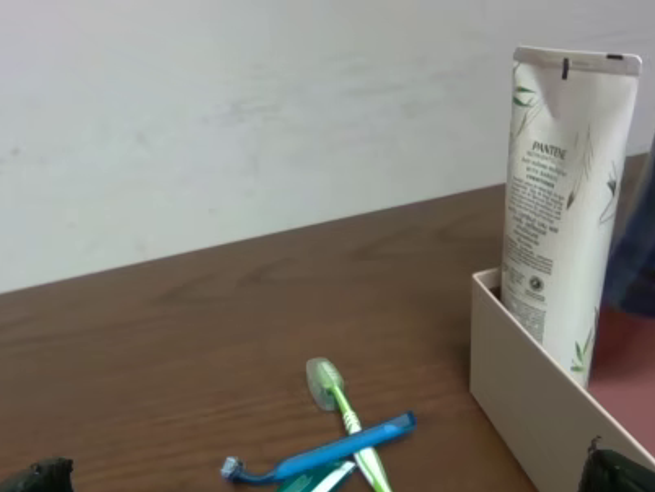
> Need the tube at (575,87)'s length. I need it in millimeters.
133 millimeters
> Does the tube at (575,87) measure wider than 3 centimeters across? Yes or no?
yes
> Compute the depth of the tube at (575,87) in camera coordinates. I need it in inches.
8.7 inches
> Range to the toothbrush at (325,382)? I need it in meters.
0.365 meters
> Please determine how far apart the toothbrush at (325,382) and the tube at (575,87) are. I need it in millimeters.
231 millimeters
